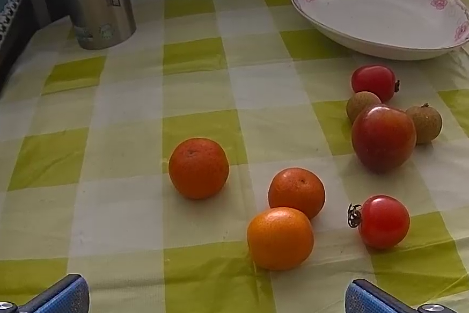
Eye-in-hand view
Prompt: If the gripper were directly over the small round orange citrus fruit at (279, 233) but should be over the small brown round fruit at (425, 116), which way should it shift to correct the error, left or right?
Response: Right.

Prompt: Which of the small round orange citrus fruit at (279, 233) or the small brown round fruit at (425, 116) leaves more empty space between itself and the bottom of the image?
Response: The small brown round fruit.

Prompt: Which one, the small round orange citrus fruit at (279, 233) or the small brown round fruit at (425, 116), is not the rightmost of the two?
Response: The small round orange citrus fruit.

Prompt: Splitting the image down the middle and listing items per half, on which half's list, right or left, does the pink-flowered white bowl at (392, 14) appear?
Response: Right.

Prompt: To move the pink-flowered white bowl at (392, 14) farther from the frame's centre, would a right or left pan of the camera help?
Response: Left.

